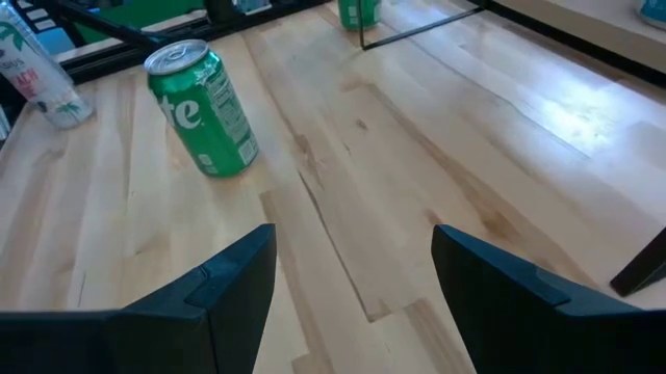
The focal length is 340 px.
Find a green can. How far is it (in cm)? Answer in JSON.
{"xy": [190, 86], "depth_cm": 26.8}
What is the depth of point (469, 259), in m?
0.08
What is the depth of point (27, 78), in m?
0.41
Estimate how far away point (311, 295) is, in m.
0.25
